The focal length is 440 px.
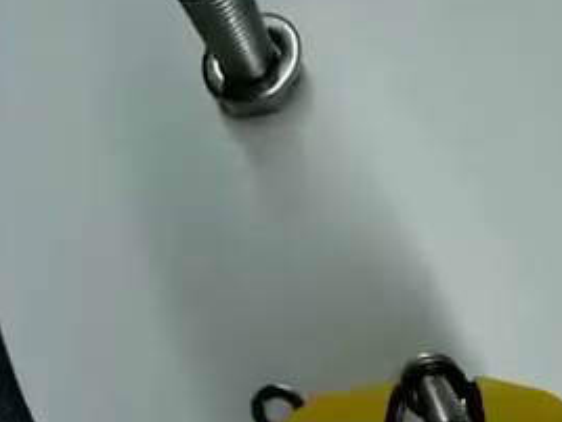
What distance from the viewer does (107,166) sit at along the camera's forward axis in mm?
174

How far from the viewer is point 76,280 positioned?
0.168 m

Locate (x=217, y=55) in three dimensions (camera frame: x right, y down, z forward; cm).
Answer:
(-2.3, -4.9, 13.8)

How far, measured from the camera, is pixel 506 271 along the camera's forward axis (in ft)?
0.436

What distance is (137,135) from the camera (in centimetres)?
17.3

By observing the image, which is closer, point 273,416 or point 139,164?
point 273,416

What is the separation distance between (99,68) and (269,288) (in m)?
0.126

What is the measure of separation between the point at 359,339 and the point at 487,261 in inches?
1.97

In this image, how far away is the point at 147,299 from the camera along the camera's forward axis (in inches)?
6.27

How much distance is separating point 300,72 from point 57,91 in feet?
0.396

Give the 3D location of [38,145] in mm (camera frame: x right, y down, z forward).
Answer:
(-117, -27, 186)

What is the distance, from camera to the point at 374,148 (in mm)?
151

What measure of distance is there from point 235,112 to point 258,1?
2.13 inches

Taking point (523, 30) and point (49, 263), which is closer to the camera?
point (523, 30)

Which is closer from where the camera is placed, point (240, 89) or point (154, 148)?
point (240, 89)

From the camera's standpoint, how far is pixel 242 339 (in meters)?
0.149

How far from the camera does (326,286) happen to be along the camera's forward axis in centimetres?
14.6

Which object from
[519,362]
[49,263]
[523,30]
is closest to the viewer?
[519,362]

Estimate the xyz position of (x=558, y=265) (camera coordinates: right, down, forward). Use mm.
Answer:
(93, 20, 129)

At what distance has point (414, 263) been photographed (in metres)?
0.140

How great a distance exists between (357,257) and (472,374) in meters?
0.055

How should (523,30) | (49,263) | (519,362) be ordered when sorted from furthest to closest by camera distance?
(49,263)
(523,30)
(519,362)

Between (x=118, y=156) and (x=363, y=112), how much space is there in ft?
0.328
